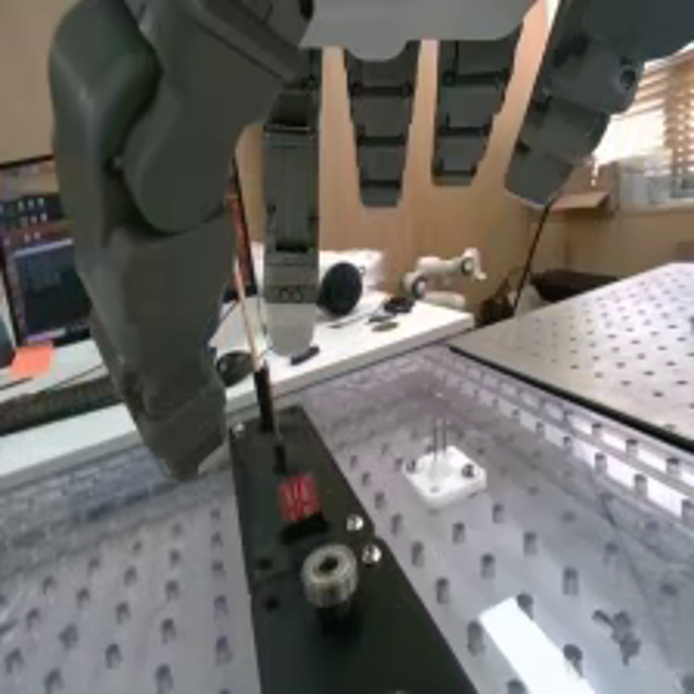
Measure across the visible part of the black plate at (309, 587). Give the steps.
True size ≈ 6.5 cm
Opposite edges: (254, 621), (381, 544)
Apparent size = √((381 - 254)² + (621 - 544)²) = 149 px
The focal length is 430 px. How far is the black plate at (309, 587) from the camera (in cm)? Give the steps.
Distance from the camera = focal length · true size / apparent size = 430 · 6.5 / 149 = 18.8 cm
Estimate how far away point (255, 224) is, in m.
2.629
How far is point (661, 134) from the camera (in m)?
2.328
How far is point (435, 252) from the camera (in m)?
2.933
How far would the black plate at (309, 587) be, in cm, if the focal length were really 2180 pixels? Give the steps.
Distance from the camera = focal length · true size / apparent size = 2180 · 6.5 / 149 = 95.1 cm
